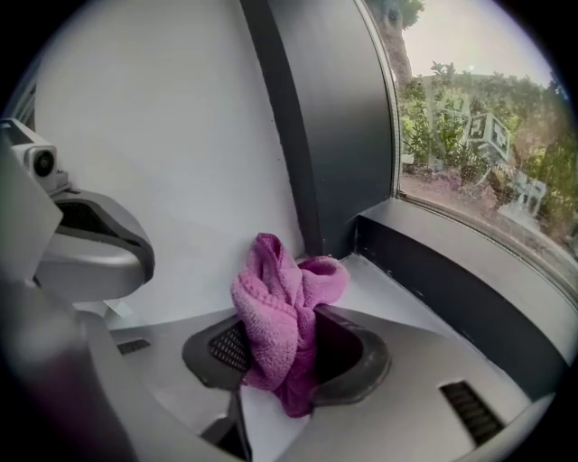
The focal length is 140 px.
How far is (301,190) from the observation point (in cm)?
11.6

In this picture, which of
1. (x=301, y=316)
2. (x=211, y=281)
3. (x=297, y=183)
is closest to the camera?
(x=301, y=316)

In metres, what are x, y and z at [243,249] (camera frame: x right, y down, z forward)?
(-0.049, 0.016, 0.140)

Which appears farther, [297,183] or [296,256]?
[296,256]

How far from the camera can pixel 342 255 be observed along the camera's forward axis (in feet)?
0.476

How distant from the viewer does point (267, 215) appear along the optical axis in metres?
0.135

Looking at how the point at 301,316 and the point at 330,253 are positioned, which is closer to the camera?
the point at 301,316

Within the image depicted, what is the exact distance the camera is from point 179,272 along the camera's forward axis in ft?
0.391

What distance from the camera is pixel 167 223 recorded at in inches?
3.88

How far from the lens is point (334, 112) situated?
0.075 metres

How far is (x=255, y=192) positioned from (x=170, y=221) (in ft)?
0.271

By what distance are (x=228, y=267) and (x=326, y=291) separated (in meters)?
0.106

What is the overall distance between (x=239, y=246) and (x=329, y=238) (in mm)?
90

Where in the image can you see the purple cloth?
(272, 302)

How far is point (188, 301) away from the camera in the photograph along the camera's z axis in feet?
0.446

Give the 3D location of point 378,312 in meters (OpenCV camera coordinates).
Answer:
(0.074, 0.065, 0.092)

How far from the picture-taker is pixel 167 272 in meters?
0.114

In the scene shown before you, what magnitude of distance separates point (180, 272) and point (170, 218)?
0.060 metres
